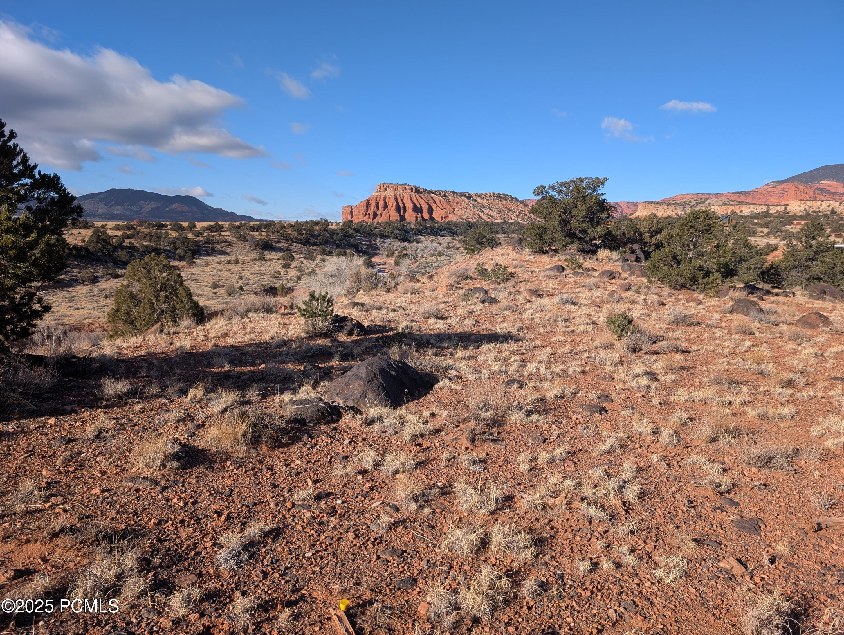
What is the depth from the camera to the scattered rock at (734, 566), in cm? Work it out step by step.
Edge pixels: (721, 560), (745, 573)
Actual span parallel to the image plane ≈ 25.3 cm
Span in pixels = √((745 - 721)² + (573 - 560)²) = 27 px
Focal length ≈ 400 px
Depth = focal length × actual span / span in pixels = 400 × 25.3 / 27 = 374.8 cm
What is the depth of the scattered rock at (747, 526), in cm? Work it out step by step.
Edge pixels: (733, 524), (760, 525)
Actual span parallel to the image plane ≈ 29.7 cm
Span in pixels = √((760 - 733)² + (525 - 524)²) = 27 px
Depth = focal length × actual span / span in pixels = 400 × 29.7 / 27 = 440.0 cm
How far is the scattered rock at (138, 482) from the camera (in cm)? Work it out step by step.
Edge pixels: (122, 480), (158, 483)
Actual span parallel to the image plane ≈ 41.1 cm
Span in pixels = √((158 - 122)² + (483 - 480)²) = 36 px
Depth = focal length × actual span / span in pixels = 400 × 41.1 / 36 = 456.7 cm
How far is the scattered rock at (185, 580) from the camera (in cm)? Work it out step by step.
Edge pixels: (175, 582), (198, 576)
Actual span parallel to the image plane ≈ 20.3 cm
Span in pixels = √((198 - 175)² + (582 - 576)²) = 24 px
Depth = focal length × actual span / span in pixels = 400 × 20.3 / 24 = 338.3 cm
